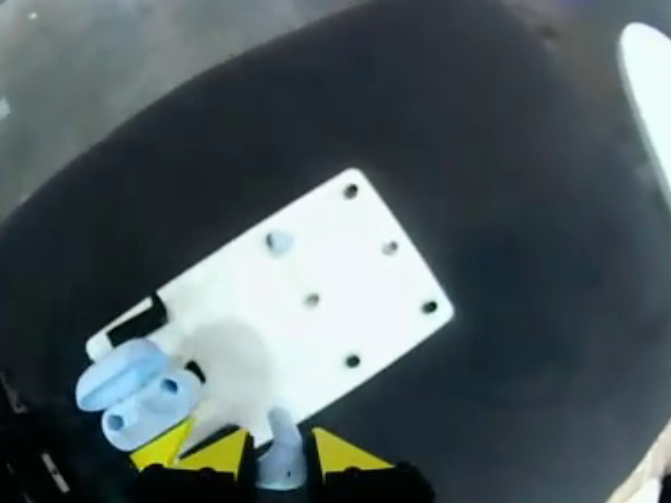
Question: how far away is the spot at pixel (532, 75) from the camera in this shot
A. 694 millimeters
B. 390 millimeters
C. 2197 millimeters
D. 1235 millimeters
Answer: B. 390 millimeters

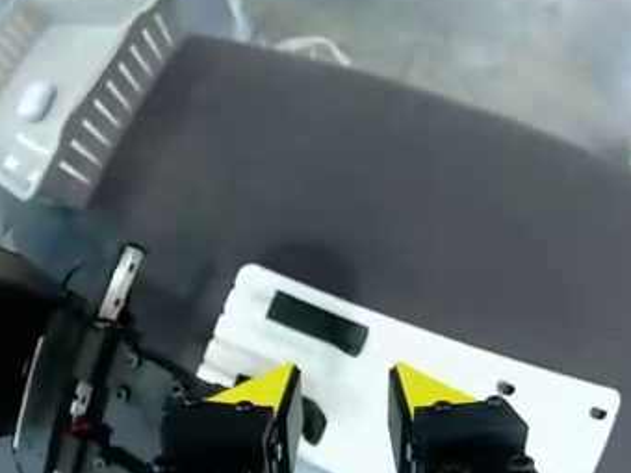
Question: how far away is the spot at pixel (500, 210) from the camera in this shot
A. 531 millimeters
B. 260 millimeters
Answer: B. 260 millimeters

